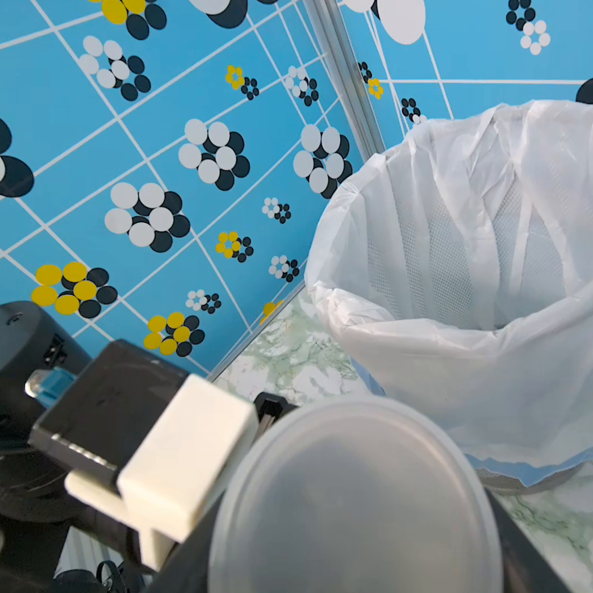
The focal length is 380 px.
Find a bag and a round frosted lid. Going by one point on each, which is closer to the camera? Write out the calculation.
Bag: pixel (518, 294), depth ~ 42.6 cm
Round frosted lid: pixel (393, 554), depth ~ 7.5 cm
Comparison: 7.5 < 42.6
Answer: round frosted lid
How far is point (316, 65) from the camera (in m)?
0.685
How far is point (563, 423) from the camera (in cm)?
22.3
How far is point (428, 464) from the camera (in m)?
0.078
